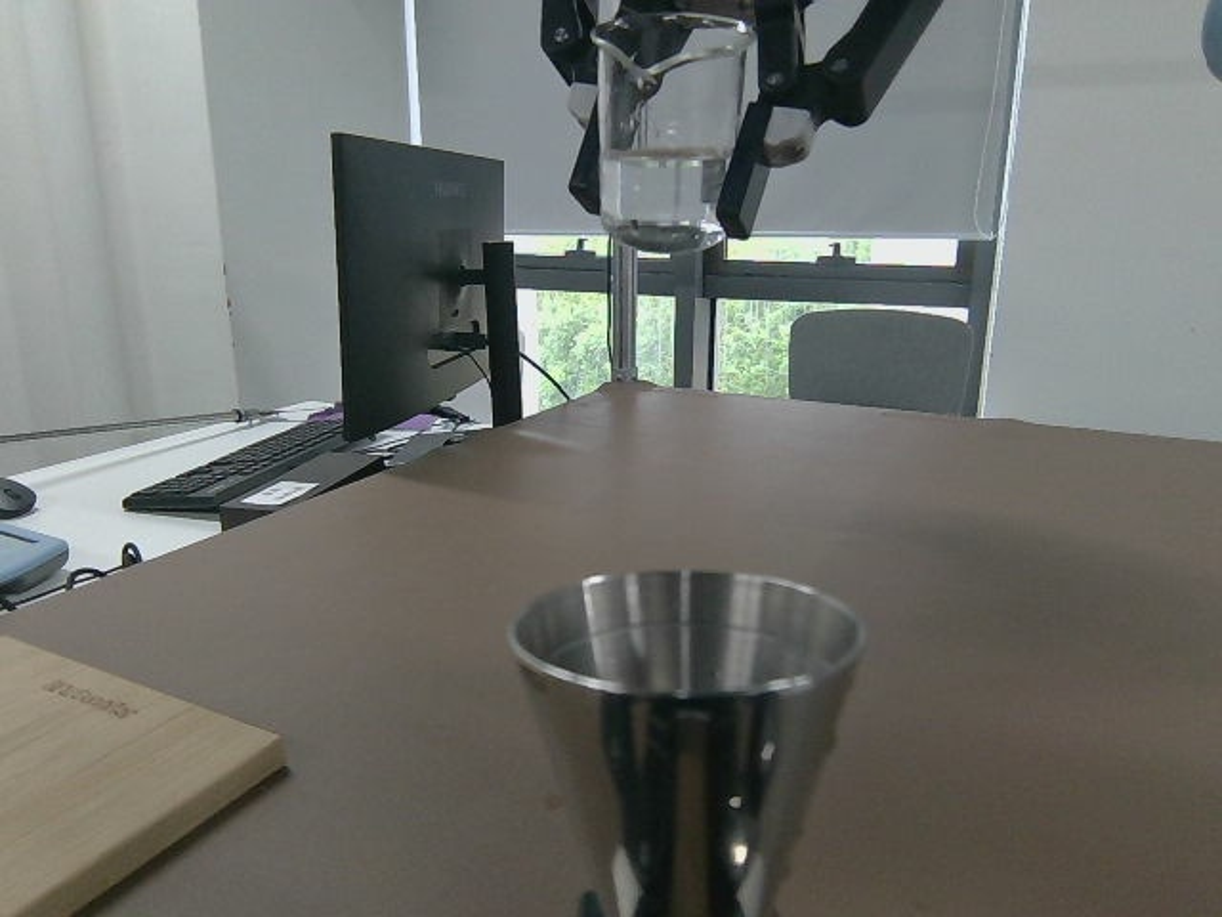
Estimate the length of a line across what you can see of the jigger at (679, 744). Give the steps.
Physical size ~ 3.8 cm
Opposite edges: (548, 744), (831, 744)
Size in the image = 831 - 548 = 283 px
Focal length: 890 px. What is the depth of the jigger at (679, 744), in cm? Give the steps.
Distance = focal length * physical size / size in the image = 890 * 3.8 / 283 = 12.0 cm
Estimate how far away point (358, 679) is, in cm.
53.5
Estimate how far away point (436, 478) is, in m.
0.937
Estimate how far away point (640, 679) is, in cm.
15.2
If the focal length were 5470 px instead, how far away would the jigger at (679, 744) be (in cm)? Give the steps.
Distance = focal length * physical size / size in the image = 5470 * 3.8 / 283 = 73.4 cm
